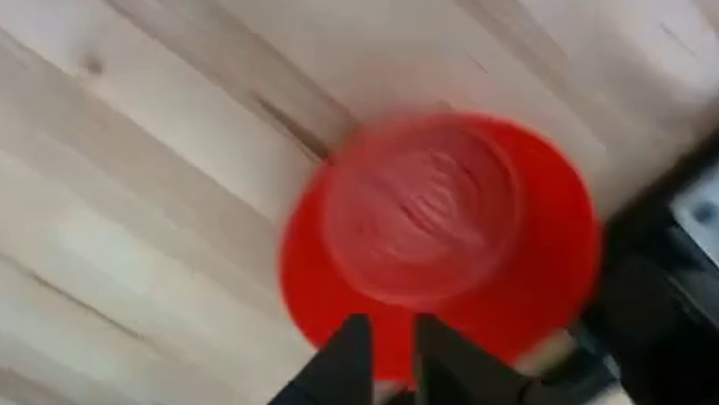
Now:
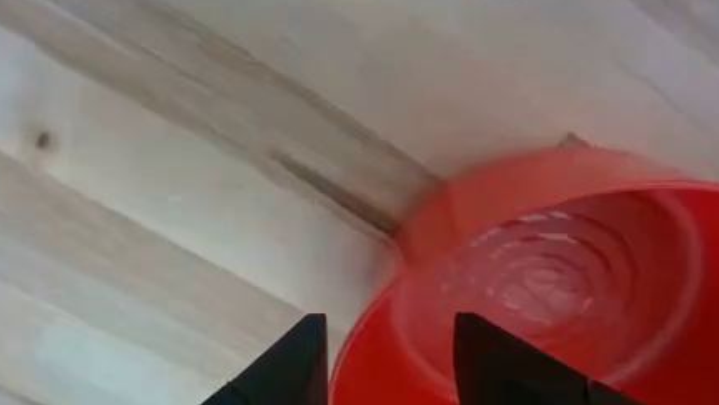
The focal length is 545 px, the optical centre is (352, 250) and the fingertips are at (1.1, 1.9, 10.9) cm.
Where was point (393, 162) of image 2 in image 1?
[331, 108]
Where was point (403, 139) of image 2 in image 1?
[339, 94]
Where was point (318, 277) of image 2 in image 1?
[275, 189]
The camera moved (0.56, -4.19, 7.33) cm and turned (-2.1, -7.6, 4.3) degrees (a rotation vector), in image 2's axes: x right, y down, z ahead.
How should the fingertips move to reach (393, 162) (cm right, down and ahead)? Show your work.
Same point in image 1: (331, 108)
Lens distortion: small
Corrected for the turn = (331, 108) rotated by (2.1, 7.6, -4.3) degrees = (392, 85)
Shift in y = 85 - 162 = -77 px
Pixels from centre = 85 - 250 = -165 px
Depth = (focal length * move down - pixels from centre * move ahead) / shift = (545 * (-4.19) - (-165) * 7.33) / (-77) = (-2283.55 - (-1209.45)) / (-77) = -1074.1 / (-77) = 13.9 cm
Right of the camera = (x - centre x) * depth / focal length = (393 - 352) * 13.9 / 545 = 1.0 cm
Down from the camera = (y - centre y) * depth / focal length = (162 - 250) * 13.9 / 545 = -2.2 cm
Offset = (right, down, depth) - fingertips = (1.0, -2.2, 13.9) - (1.1, 1.9, 10.9) = (-0.1, -4.1, 3.0) cm
Between the fingers? no
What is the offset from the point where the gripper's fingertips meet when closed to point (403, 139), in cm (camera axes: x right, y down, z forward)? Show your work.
Same point in image 1: (339, 94)
Lens distortion: small
Corrected for the turn = (339, 94) rotated by (2.1, 7.6, -4.3) degrees = (399, 70)
Shift in y = 70 - 139 = -69 px
Pixels from centre = 70 - 250 = -180 px
Depth = (focal length * move down - pixels from centre * move ahead) / shift = (545 * (-4.19) - (-180) * 7.33) / (-69) = (-2283.55 - (-1319.4)) / (-69) = -964.15 / (-69) = 14.0 cm
Right of the camera = (x - centre x) * depth / focal length = (403 - 352) * 14.0 / 545 = 1.3 cm
Down from the camera = (y - centre y) * depth / focal length = (139 - 250) * 14.0 / 545 = -2.9 cm
Offset = (right, down, depth) - fingertips = (1.3, -2.9, 14.0) - (1.1, 1.9, 10.9) = (0.2, -4.8, 3.1) cm
Between the fingers? no
